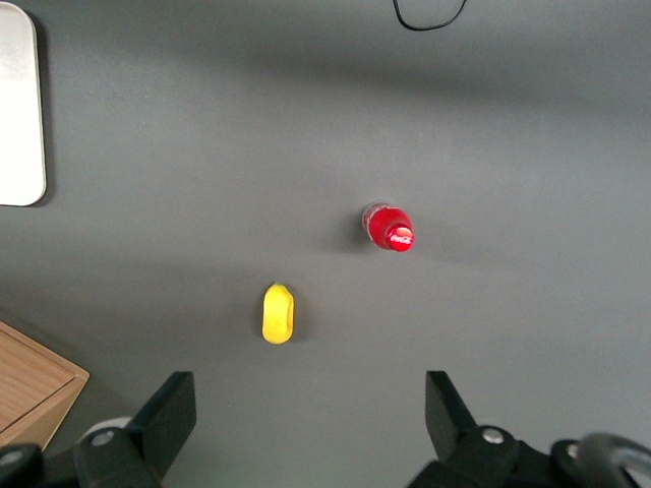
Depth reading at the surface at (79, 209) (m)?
Approximately 0.577 m.
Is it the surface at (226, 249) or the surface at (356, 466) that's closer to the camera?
The surface at (226, 249).
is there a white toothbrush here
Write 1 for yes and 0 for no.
0
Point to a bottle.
(391, 227)
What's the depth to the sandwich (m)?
Can't see any sandwich.
